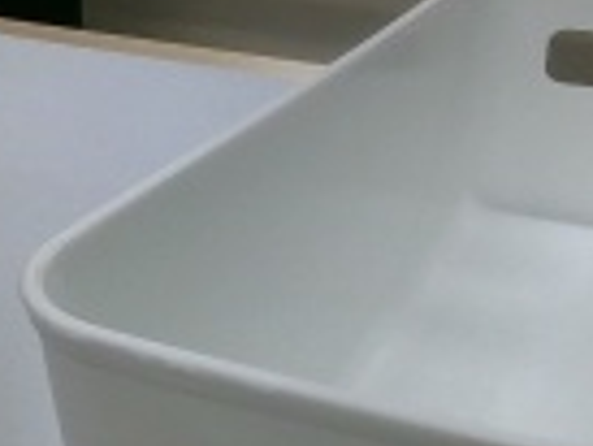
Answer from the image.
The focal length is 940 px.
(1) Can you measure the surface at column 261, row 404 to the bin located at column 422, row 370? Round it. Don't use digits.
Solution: seventeen centimetres
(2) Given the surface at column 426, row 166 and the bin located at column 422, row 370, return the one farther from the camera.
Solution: the surface at column 426, row 166
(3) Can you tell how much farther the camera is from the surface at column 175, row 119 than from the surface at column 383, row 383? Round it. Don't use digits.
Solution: twenty-one centimetres
